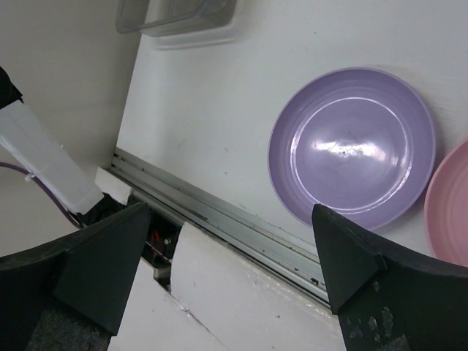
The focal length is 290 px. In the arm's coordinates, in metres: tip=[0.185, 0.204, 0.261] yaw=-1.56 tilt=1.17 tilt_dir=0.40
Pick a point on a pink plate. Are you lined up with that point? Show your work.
Pink plate: at (446, 206)
Where the gripper would land if lowered vertically: (375, 214)
Offset right in the picture ≈ 0.067 m
Offset up in the picture ≈ 0.008 m
Picture right, in the arm's axes = (cos(yaw), sin(yaw)) = (cos(-1.56), sin(-1.56)) = (0.011, -1.000)
Picture up, in the arm's axes = (-sin(yaw), cos(yaw)) = (1.000, 0.011)
Move = offset right × picture right + offset up × picture up = 0.067 × (0.011, -1.000) + 0.008 × (1.000, 0.011) = (0.009, -0.067) m
New position = tip + move = (0.185, 0.204) + (0.009, -0.067) = (0.194, 0.137) m
Length of the move = √(0.009² + (-0.067)²) = 0.068 m
Lined up (within 0.02 m)? 0.068 ≥ 0.02, so no
